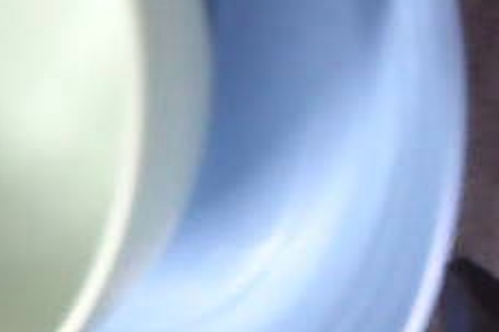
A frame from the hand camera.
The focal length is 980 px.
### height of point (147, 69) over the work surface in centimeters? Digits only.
5.8

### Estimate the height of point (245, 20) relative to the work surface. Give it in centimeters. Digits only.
0.0

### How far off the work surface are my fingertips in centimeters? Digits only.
8.8

